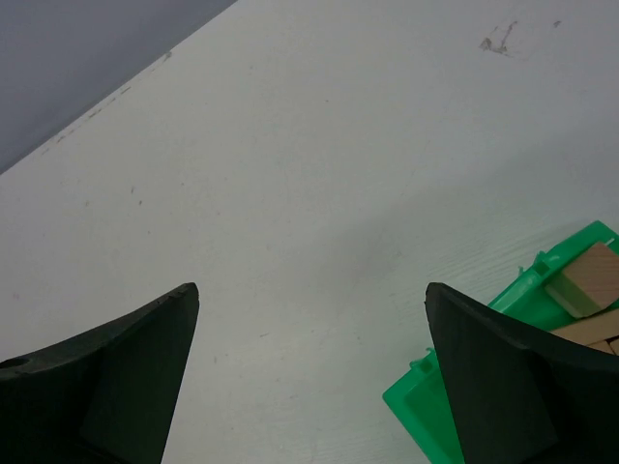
end effector lateral offset to the bright green plastic bin @ (418, 387): Right: 6.5 cm
